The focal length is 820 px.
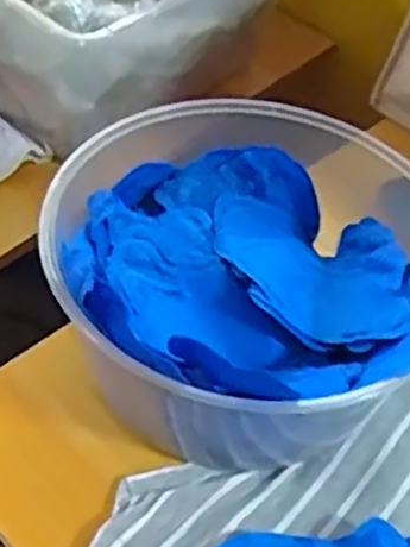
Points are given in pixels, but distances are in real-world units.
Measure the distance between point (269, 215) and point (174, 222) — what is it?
0.069 meters

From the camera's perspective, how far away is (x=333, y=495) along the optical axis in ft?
1.482

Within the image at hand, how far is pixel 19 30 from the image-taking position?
609 mm

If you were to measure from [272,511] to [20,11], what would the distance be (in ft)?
1.288

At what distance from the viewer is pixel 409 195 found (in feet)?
1.975

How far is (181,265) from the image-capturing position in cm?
48.9

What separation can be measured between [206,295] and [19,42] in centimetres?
26.9

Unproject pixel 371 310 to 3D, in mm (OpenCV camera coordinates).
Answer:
(96, 22, 480)

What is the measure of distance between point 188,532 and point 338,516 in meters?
0.083

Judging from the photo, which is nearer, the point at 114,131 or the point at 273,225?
the point at 114,131

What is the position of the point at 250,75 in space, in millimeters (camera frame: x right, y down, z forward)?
(42, -188, 794)

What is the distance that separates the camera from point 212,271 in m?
0.491

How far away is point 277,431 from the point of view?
0.419 m

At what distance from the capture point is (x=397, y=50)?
0.669m

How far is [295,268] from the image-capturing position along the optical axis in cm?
50.8

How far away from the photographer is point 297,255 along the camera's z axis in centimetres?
51.9

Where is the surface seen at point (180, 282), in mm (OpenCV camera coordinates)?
(-15, 5, 484)

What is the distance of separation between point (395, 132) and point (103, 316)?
402mm

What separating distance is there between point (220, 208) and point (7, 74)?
0.239m
